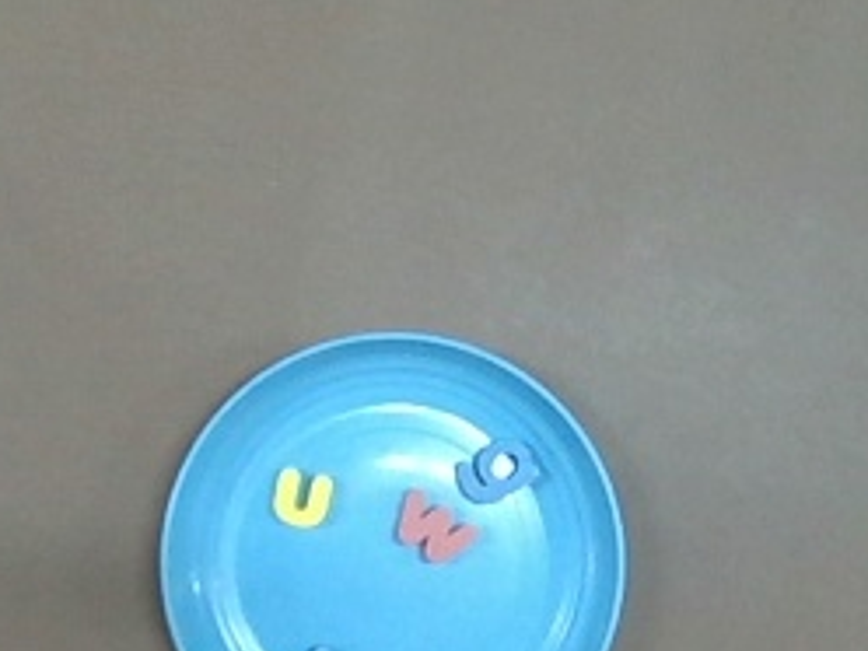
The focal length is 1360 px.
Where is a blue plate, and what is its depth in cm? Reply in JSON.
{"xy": [393, 523], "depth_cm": 59.6}
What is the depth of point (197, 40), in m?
0.590
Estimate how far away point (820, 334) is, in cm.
59.2
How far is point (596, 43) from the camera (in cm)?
58.6
